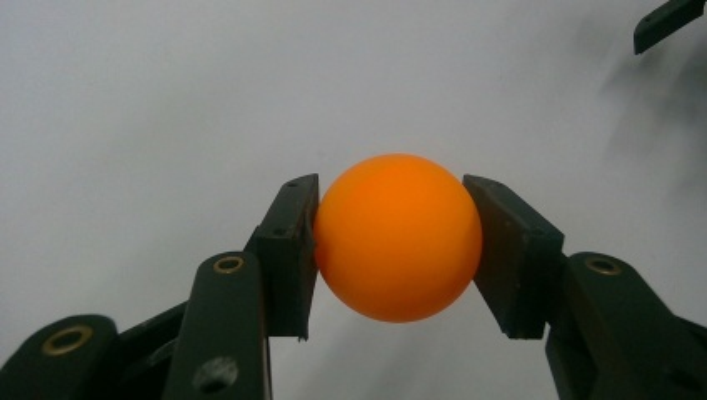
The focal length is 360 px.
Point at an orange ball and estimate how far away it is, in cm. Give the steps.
Position in the image: (396, 220)
Opposite edges: (315, 237), (481, 237)
Apparent span = 481 - 315 = 166 px
Real span ≈ 4.0 cm
Distance from the camera = focal length * real span / apparent span = 360 * 4.0 / 166 = 8.7 cm
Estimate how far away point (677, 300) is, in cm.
20.0
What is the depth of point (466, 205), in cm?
8.8
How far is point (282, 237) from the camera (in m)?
0.075
